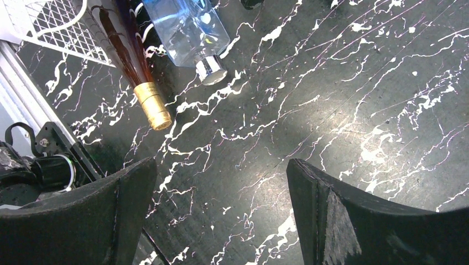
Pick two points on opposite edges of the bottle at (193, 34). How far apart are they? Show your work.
Actual span ~ 7.7 cm
Edge pixels: (165, 48), (220, 21)
Span in the image = sqrt((220 - 165)**2 + (48 - 21)**2) = 61 px
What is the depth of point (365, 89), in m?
0.280
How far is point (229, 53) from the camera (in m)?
0.332
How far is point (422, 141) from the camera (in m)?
0.262
